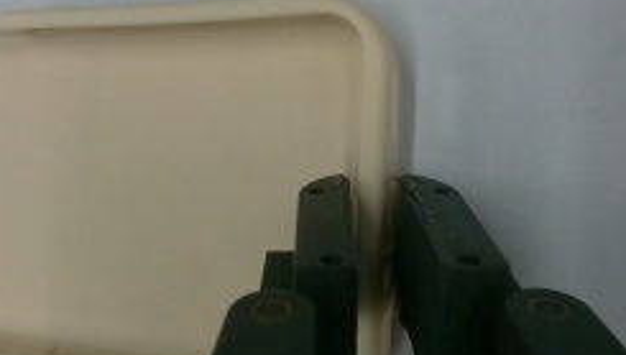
Is it the case that the spot at 565,65 lies farther from the camera than the spot at 52,251? No
When you look at this photo, can you tell me which of the two, the spot at 461,75 or the spot at 103,259, is positioned farther away from the camera that took it? I'd go with the spot at 103,259.
So how far away from us is the spot at 19,19 in this picture? Measure in cm. The camera is 12.9 centimetres from the spot at 19,19.
Estimate how far from the lens the spot at 37,200 is. Measure in cm. 13.7 centimetres from the camera.
How long would a straight line from the spot at 52,251 to the spot at 282,65 be? Measure in cm. It's about 7.4 centimetres.
